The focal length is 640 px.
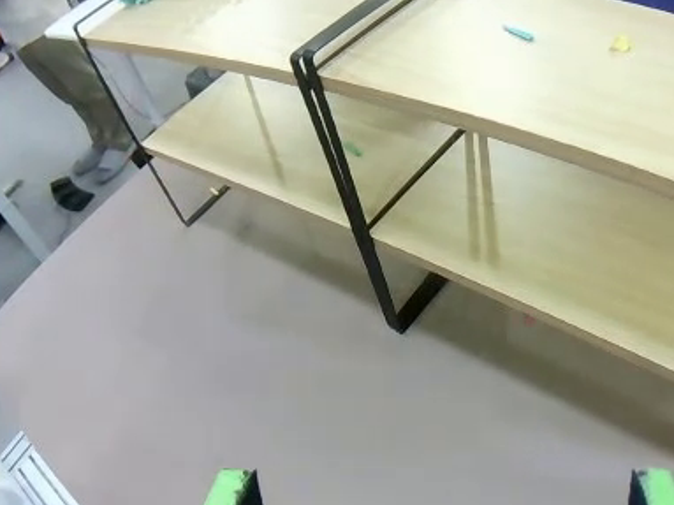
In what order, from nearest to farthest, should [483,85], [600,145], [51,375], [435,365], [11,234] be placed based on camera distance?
[600,145] < [483,85] < [435,365] < [51,375] < [11,234]

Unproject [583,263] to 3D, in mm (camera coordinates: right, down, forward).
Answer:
(212, 6, 521)

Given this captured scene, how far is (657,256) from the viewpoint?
50.5 centimetres

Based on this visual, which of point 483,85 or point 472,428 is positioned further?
point 472,428

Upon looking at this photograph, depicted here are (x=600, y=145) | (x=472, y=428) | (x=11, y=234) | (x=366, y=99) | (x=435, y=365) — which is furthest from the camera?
(x=11, y=234)

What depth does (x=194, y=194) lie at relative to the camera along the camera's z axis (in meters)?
1.010

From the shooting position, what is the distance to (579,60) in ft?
1.376

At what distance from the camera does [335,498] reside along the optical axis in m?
0.607

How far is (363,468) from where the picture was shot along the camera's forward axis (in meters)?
0.621

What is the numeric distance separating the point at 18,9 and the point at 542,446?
6.404ft

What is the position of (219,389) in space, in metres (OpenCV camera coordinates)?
(-0.143, 0.161, 0.740)

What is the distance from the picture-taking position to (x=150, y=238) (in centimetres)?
97.1

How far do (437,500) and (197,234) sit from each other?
21.50 inches

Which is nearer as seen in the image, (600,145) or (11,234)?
(600,145)

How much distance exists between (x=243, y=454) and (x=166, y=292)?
297 mm

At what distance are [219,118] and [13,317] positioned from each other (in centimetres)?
47.7

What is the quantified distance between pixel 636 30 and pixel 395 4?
7.96 inches

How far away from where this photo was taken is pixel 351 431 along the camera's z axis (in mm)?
655

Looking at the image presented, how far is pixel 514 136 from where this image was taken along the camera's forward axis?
0.392m

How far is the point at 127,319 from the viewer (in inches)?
34.06

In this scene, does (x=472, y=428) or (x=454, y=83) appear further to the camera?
(x=472, y=428)

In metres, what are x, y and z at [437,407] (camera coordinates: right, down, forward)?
(0.104, 0.162, 0.645)

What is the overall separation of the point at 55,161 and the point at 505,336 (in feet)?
8.194
